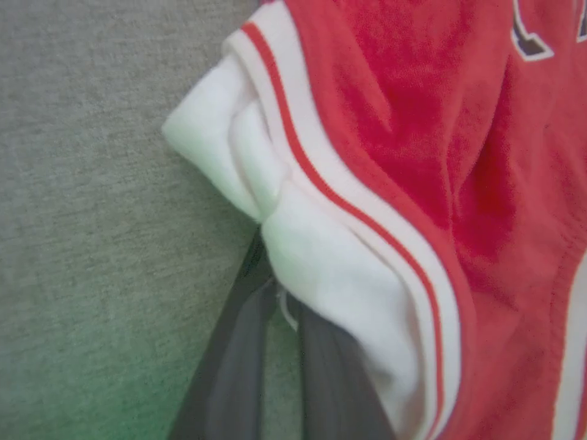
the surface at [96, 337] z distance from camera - 7.3cm
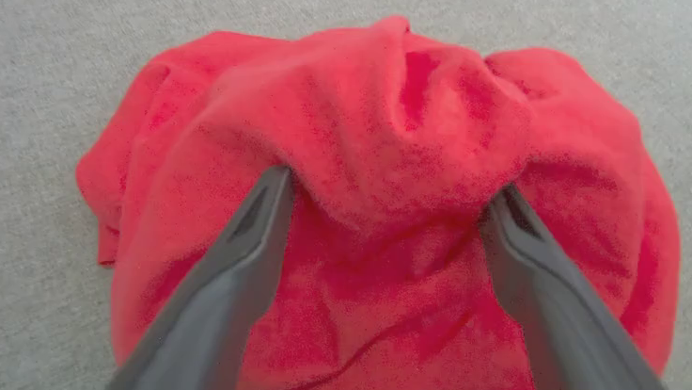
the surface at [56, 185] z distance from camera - 16.9cm
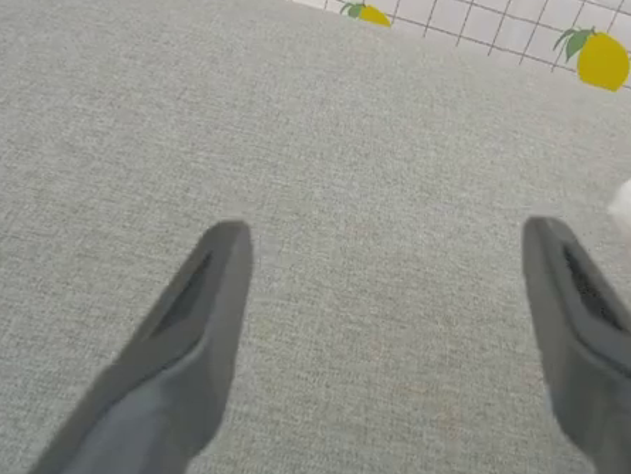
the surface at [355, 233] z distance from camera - 27.0cm
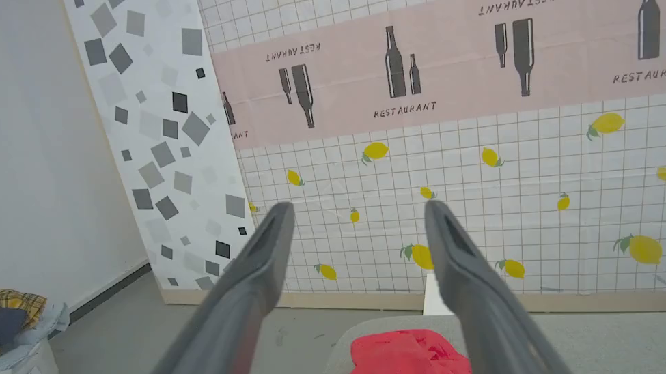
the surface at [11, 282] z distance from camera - 124.3cm
